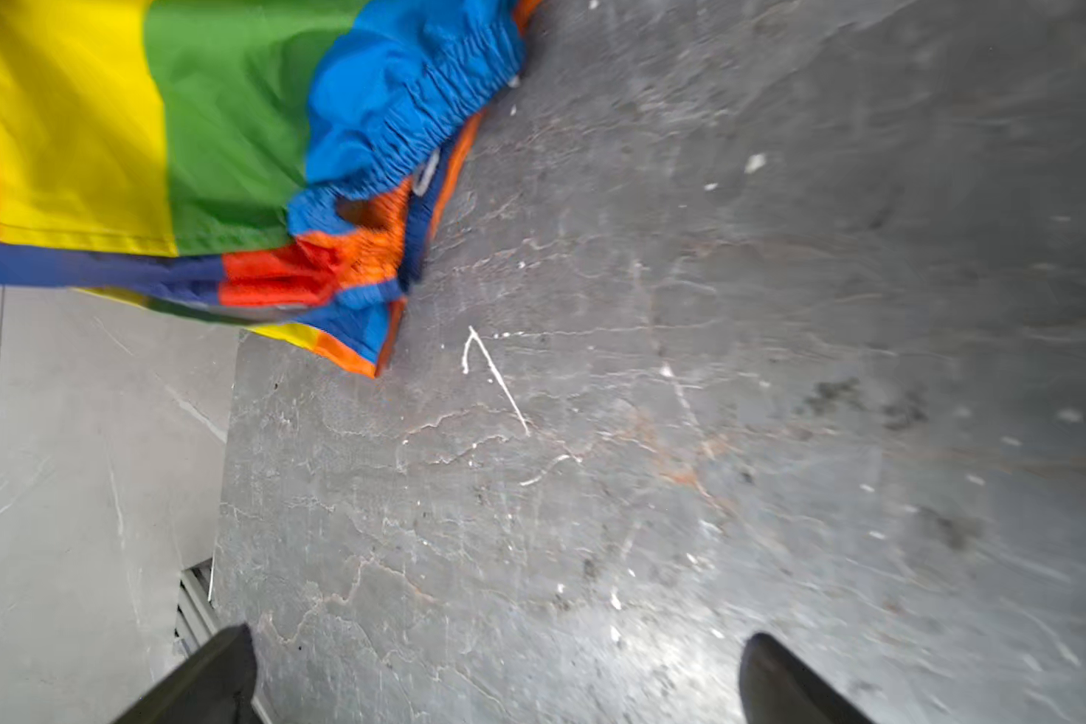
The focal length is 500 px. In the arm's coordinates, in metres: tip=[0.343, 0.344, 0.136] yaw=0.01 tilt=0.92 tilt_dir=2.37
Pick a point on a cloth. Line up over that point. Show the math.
Cloth: pixel (156, 116)
Going straight down, the gripper lands at: (721, 546)
Gap right in the picture ≈ -0.189 m
Gap up in the picture ≈ 0.176 m
Picture right, in the arm's axes = (cos(yaw), sin(yaw)) = (cos(0.01), sin(0.01)) = (1.000, 0.010)
Picture up, in the arm's axes = (-sin(yaw), cos(yaw)) = (-0.010, 1.000)
Move = gap right × picture right + gap up × picture up = -0.189 × (1.000, 0.010) + 0.176 × (-0.010, 1.000) = (-0.191, 0.174) m
Goal = tip + move = (0.343, 0.344) + (-0.191, 0.174) = (0.152, 0.518) m
Length of the move = √((-0.191)² + 0.174²) = 0.258 m
Already lined up (within 0.02 m)? 0.258 ≥ 0.02, so no
